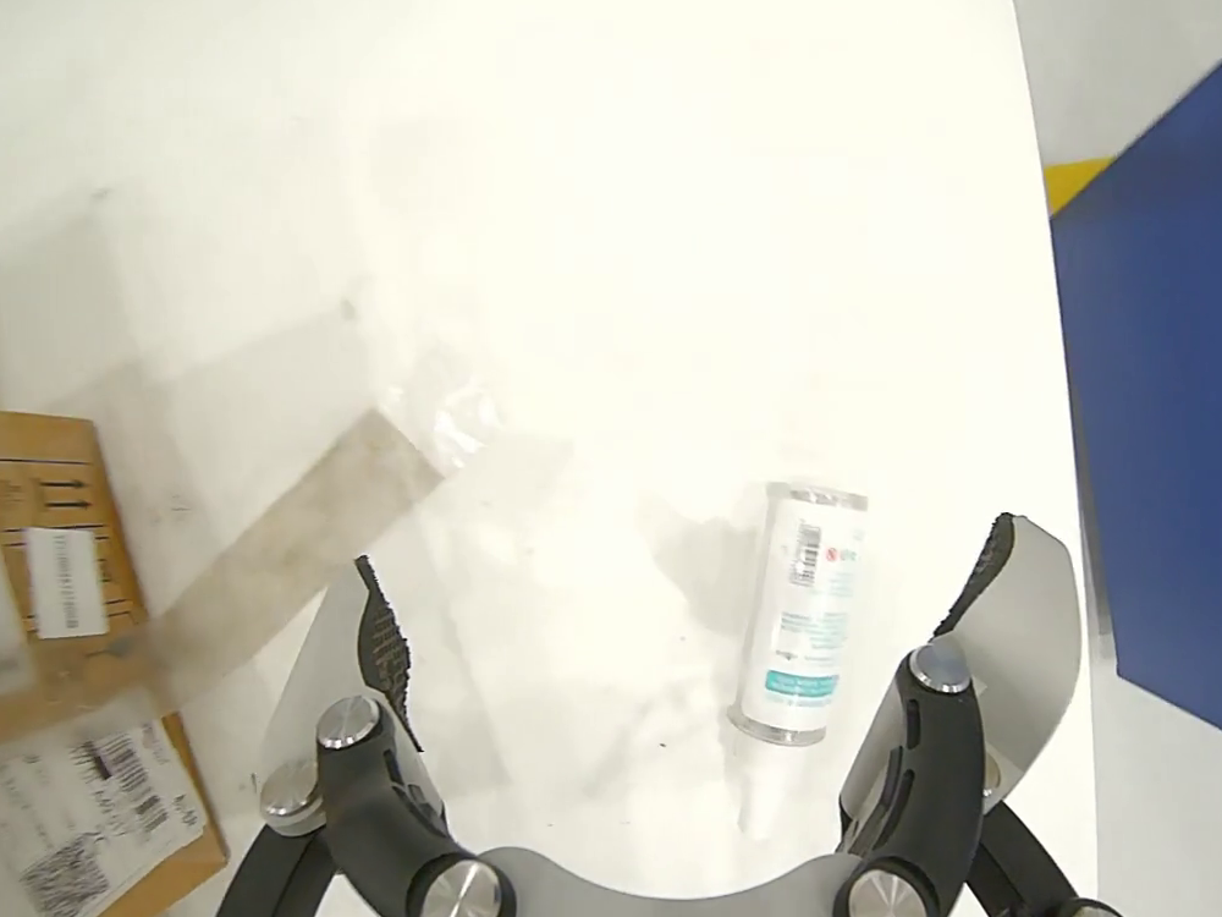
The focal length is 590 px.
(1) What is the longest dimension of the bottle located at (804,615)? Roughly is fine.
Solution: About 0.09 m, I think.
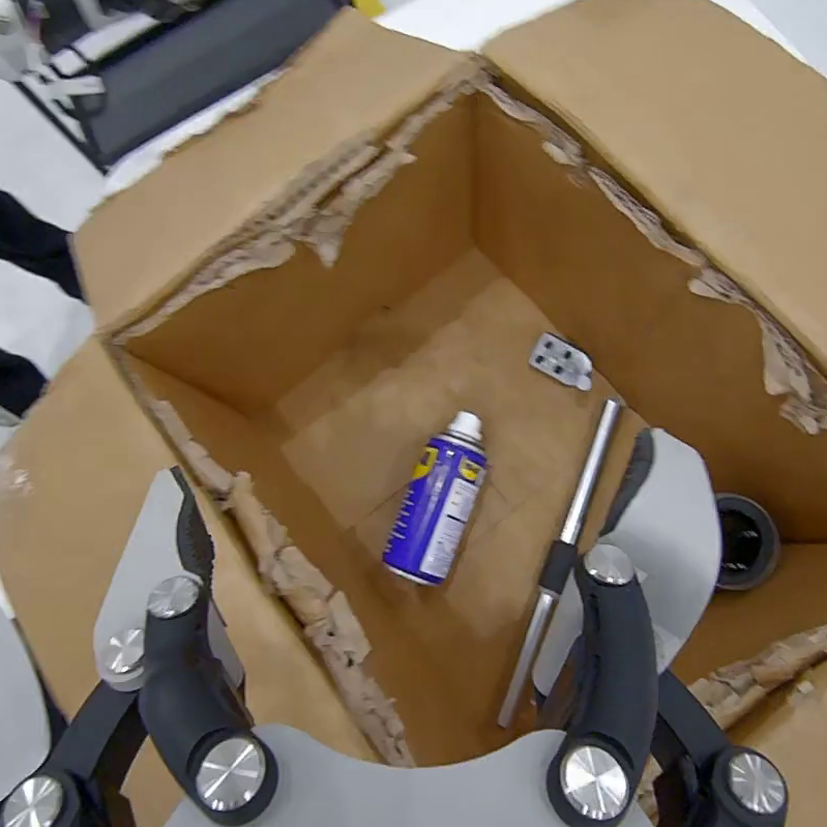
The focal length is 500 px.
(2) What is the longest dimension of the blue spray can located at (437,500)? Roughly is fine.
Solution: About 0.11 m, I think.
